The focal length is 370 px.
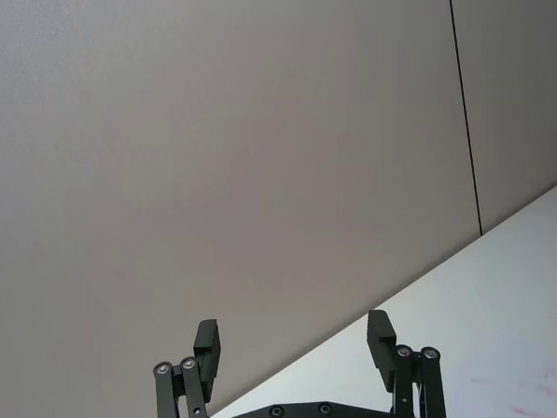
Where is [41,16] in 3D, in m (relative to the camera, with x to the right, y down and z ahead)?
(-0.224, -0.182, 0.338)

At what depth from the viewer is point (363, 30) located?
49.7cm

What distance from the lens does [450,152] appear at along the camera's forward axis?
607 millimetres

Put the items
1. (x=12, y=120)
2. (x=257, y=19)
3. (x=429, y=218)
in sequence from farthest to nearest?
(x=429, y=218) → (x=257, y=19) → (x=12, y=120)

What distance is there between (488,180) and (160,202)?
0.570 m

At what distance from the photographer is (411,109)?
0.556 meters

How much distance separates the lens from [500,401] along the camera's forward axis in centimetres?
34.7

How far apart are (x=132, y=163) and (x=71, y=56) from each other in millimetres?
118

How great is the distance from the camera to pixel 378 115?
52.9 cm

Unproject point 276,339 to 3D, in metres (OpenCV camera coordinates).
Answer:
(-0.003, 0.178, 0.506)

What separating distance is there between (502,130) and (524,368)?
44.5cm

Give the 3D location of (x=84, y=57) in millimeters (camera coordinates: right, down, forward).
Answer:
(-194, -151, 359)

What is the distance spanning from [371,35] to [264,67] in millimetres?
172

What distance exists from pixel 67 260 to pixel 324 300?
0.334m

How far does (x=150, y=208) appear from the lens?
0.408 metres

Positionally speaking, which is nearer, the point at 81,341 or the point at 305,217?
the point at 81,341

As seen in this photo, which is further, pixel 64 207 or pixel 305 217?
pixel 305 217

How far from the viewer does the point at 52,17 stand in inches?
13.47

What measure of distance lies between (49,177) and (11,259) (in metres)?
0.089

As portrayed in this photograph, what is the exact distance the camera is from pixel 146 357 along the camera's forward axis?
0.427 meters

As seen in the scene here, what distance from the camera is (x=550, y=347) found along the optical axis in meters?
0.394

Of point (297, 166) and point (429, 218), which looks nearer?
point (297, 166)

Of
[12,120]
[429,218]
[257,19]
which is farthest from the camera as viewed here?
[429,218]
